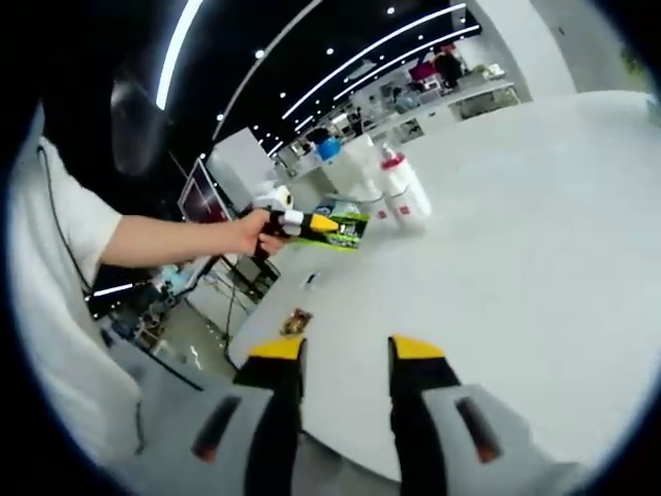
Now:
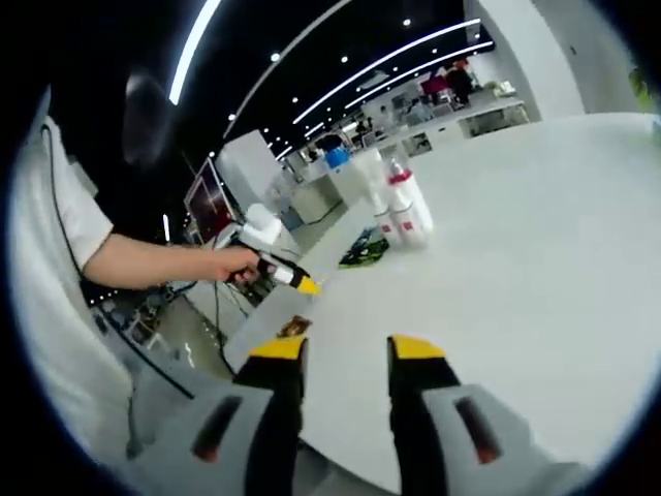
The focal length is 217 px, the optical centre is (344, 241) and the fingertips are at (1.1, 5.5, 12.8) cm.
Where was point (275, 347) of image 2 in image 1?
[273, 347]
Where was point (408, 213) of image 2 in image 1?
[404, 197]
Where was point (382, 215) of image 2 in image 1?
[377, 201]
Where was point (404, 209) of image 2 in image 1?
[399, 193]
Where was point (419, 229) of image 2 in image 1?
[417, 213]
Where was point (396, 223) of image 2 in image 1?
[392, 208]
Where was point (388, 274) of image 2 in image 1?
[387, 260]
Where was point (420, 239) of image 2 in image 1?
[418, 223]
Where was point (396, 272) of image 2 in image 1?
[395, 258]
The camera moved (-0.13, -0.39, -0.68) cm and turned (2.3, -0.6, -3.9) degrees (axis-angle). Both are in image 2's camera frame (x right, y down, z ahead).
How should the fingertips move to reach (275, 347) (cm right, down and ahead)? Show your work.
In image 1: (273, 347)
Lens distortion: too large to triangulate
Depth ≈ 9.2 cm
Right of the camera ≈ -3.3 cm
Down from the camera ≈ 5.1 cm
Offset = (right, down, depth) - fingertips = (-3.3, 5.1, 9.2) - (1.1, 5.5, 12.8) = (-4.4, -0.4, -3.6) cm
Between the fingers? maybe
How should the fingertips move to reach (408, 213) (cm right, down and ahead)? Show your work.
In image 1: (404, 197)
Lens distortion: small
Corrected for the turn = (404, 197) rotated by (-2.3, 0.6, 3.9) degrees = (409, 210)
Shift in y = 210 - 213 = -3 px, too small to triangulate
Depth ≈ 33.5 cm
Right of the camera ≈ 10.3 cm
Down from the camera ≈ -4.6 cm
Offset = (right, down, depth) - fingertips = (10.3, -4.6, 33.5) - (1.1, 5.5, 12.8) = (9.2, -10.1, 20.7) cm
Between the fingers? no
